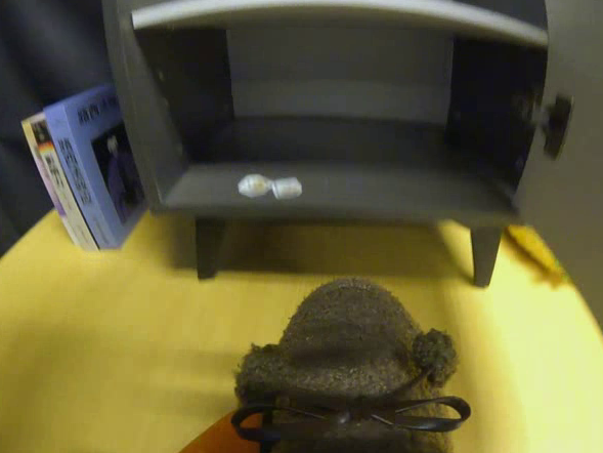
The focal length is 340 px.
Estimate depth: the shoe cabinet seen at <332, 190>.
about 0.288m
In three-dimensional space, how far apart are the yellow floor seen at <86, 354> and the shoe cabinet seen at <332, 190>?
about 0.304m
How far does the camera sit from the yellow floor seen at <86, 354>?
about 0.265m
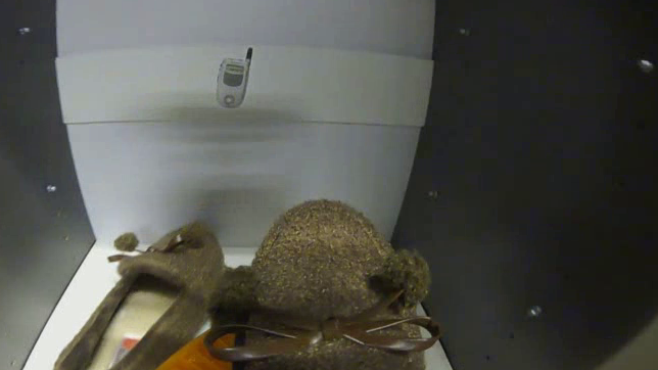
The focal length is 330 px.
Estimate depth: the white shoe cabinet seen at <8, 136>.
about 0.161m
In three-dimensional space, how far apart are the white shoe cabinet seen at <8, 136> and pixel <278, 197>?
about 0.254m
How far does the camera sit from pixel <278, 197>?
about 0.325m
